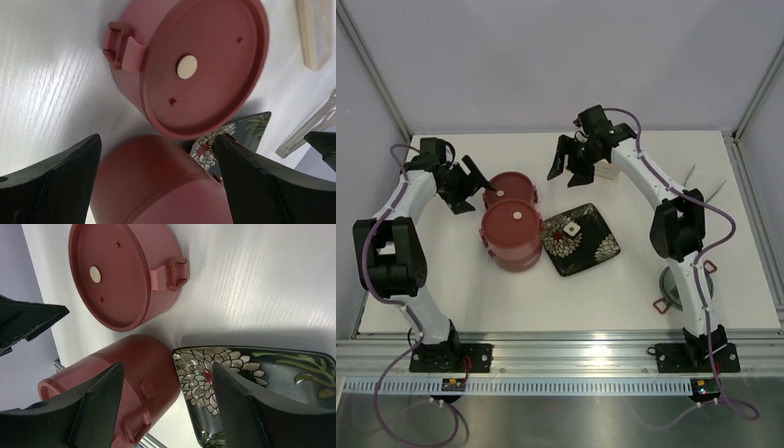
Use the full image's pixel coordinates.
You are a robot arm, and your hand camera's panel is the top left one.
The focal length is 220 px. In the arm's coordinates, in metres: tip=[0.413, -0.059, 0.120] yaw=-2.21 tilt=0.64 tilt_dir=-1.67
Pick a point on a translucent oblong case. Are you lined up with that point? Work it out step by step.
Translucent oblong case: pixel (317, 16)
Where the gripper would land, going straight down: (105, 83)
Error right in the image ≈ 0.334 m
Error up in the image ≈ 0.047 m
Image right, in the arm's axes = (cos(yaw), sin(yaw)) = (cos(-2.21), sin(-2.21)) = (-0.597, -0.803)
Image up, in the arm's axes = (-sin(yaw), cos(yaw)) = (0.803, -0.597)
Move = error right × image right + error up × image up = 0.334 × (-0.597, -0.803) + 0.047 × (0.803, -0.597) = (-0.162, -0.296) m
Goal = tip + move = (0.413, -0.059) + (-0.162, -0.296) = (0.251, -0.355) m
Length of the move = √((-0.162)² + (-0.296)²) = 0.337 m
Lined up (within 0.02 m)? 0.337 ≥ 0.02, so no
